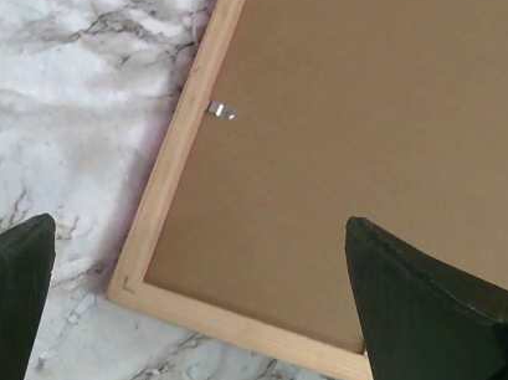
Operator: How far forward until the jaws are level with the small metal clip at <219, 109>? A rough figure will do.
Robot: It's 0.13 m.
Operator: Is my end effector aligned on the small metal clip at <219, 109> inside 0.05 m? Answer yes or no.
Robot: no
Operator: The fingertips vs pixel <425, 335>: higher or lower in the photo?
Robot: In the photo, the fingertips appear higher than pixel <425, 335>.
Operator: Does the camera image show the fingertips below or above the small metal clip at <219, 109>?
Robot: The fingertips appear below the small metal clip at <219, 109> in the camera image.
